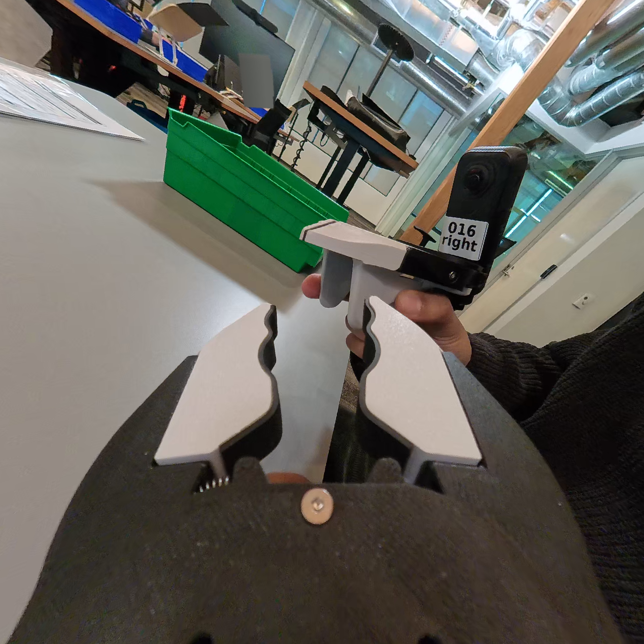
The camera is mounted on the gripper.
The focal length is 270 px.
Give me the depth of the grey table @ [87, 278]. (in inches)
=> 8.6 in.
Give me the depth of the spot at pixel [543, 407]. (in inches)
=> 9.7 in.
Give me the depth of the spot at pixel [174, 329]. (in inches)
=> 9.0 in.
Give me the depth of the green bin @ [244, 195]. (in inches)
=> 16.1 in.
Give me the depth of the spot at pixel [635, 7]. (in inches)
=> 65.5 in.
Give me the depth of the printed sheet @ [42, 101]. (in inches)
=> 16.6 in.
